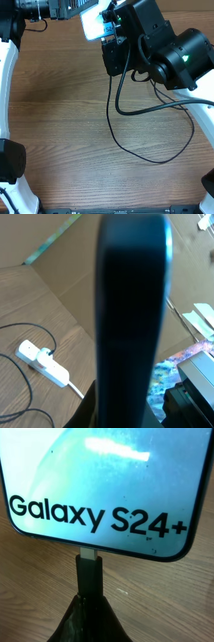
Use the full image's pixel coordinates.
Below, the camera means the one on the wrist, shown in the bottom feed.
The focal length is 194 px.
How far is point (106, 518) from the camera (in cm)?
6.9
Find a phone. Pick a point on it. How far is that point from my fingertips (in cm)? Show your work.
Where the fingertips would meet: pixel (94, 605), depth ~ 9.5 cm
Phone: pixel (103, 481), depth ~ 6.4 cm
Forward = object depth - fingertip depth = 6.4 - 9.5 = -3.1 cm
Right of the fingertips ~ 0.3 cm
Down from the fingertips ~ -5.2 cm
Distance = sqrt(forward**2 + right**2 + down**2) = sqrt((-3.1)**2 + 0.3**2 + (-5.2)**2) = 6.1 cm
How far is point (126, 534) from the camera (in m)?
0.069
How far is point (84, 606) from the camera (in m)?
0.077
